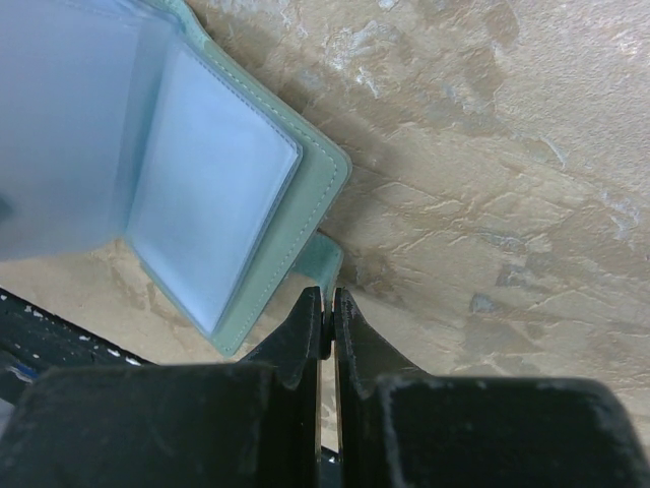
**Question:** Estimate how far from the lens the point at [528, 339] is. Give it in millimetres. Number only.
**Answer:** 147

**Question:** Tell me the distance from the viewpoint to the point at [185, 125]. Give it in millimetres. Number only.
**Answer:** 126

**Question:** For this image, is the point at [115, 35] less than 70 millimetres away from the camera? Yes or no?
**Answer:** no

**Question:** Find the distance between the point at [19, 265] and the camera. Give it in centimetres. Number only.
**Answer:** 22.2

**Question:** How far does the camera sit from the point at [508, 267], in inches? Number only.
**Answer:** 5.4

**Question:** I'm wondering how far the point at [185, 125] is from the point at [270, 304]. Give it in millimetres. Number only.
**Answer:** 84

